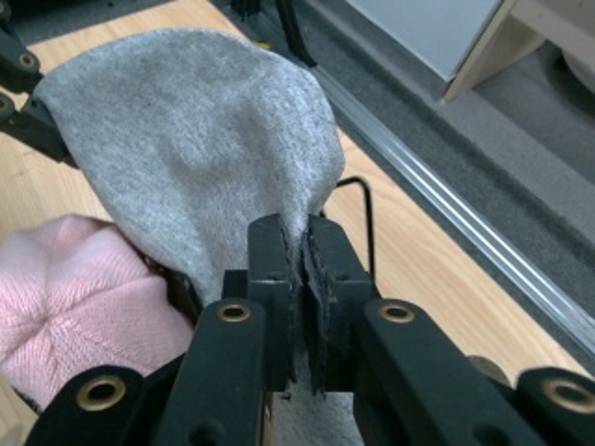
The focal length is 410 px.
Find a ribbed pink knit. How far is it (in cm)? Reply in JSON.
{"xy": [73, 311], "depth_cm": 12.6}
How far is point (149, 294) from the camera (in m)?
0.143
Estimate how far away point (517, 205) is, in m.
1.161
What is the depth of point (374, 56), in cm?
143.9
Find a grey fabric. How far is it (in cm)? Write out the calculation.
Pixel: (194, 118)
Edge pixels: (105, 205), (313, 79)
Apparent span = √((313 − 105)² + (205 − 79)²) = 243 px
Actual span ≈ 9.2 cm
Depth = focal length × actual span / apparent span = 410 × 9.2 / 243 = 15.5 cm
